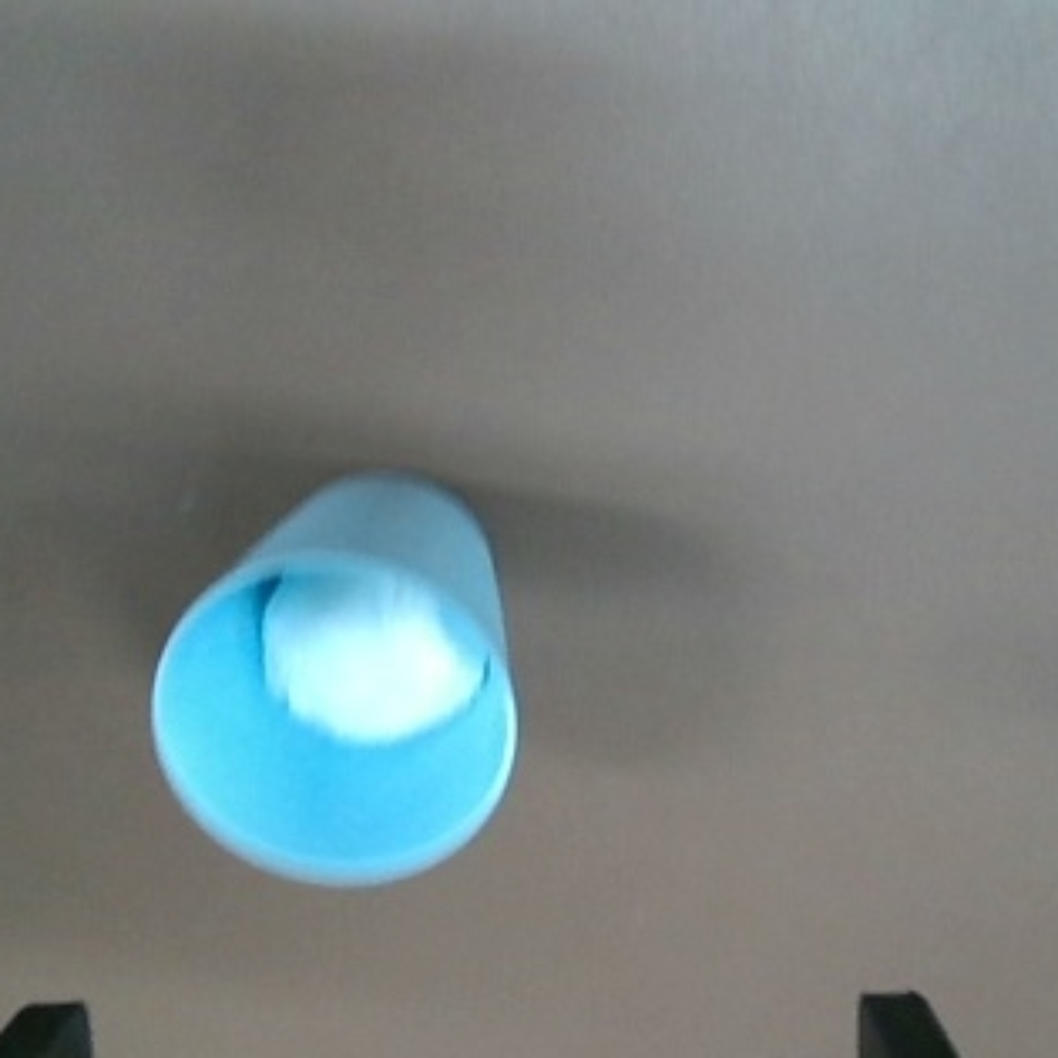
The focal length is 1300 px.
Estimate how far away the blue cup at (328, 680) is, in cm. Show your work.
Physical size ≈ 9.1 cm
Endpoints: (303, 504), (359, 886)
Size in the image = √((359 - 303)² + (886 - 504)²) = 386 px
Distance from the camera = focal length · physical size / size in the image = 1300 · 9.1 / 386 = 30.6 cm
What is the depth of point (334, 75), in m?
0.299
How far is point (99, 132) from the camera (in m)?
0.305
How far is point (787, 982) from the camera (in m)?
0.394
